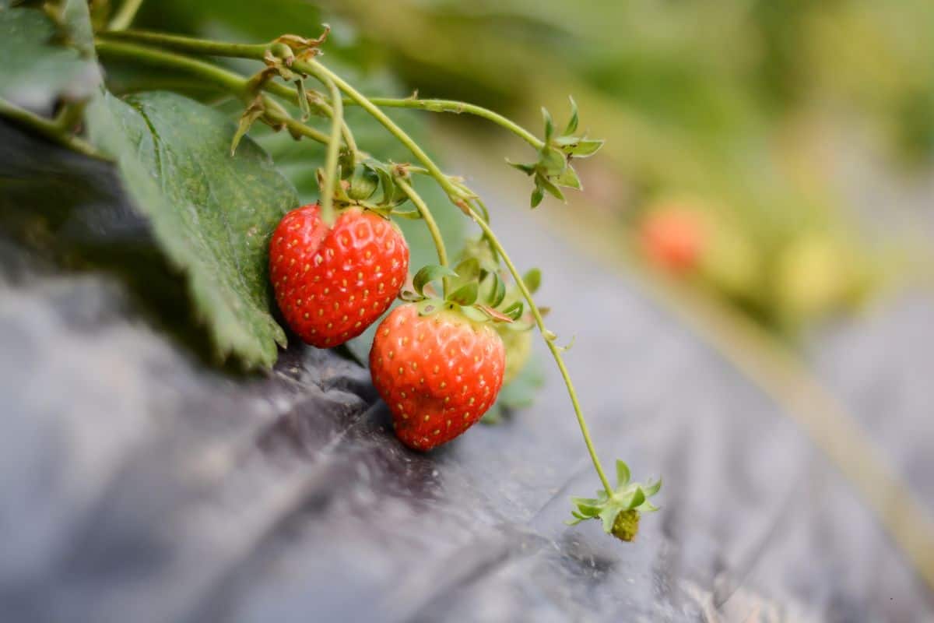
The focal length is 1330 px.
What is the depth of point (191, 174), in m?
0.28
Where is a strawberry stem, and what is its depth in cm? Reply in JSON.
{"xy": [396, 131], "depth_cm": 28.5}
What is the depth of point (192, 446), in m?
0.25
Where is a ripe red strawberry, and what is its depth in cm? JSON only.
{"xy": [435, 371], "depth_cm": 29.3}
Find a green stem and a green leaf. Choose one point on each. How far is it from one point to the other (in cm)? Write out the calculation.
Green stem: at (550, 346), depth ~ 29.7 cm
Green leaf: at (202, 209), depth ~ 28.0 cm
Gap across the image ~ 8.0 cm
Depth gap = 29.7 - 28.0 = 1.7 cm
Straight-line distance = sqrt(gap across the image**2 + depth gap**2) = sqrt(8.0**2 + 1.7**2) = 8.2 cm
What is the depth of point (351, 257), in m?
0.29
